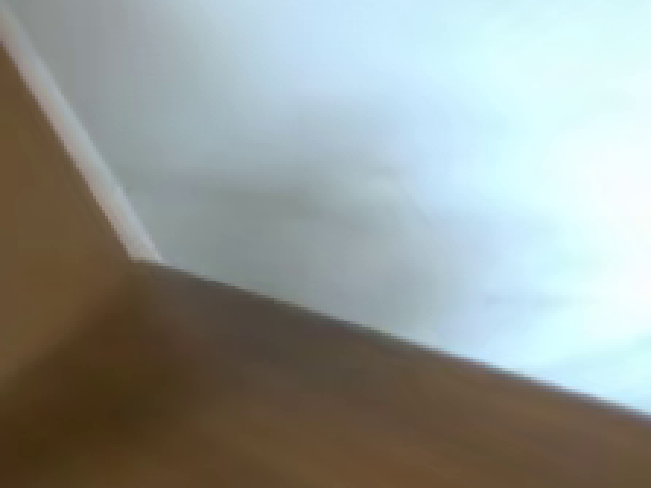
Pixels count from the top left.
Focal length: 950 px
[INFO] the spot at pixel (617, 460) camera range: 57.9 centimetres
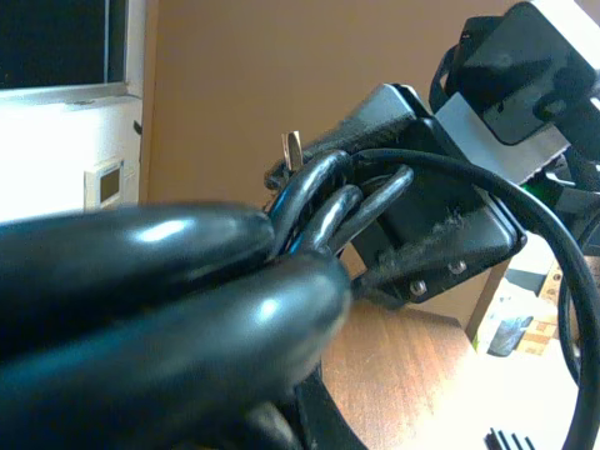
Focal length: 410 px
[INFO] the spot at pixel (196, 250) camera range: 6.8 centimetres
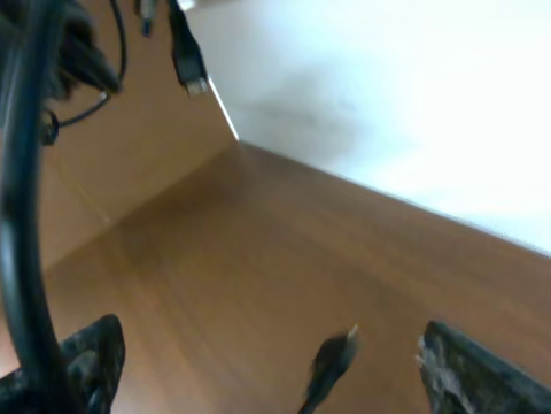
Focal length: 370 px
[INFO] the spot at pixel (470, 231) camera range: 53.4 centimetres
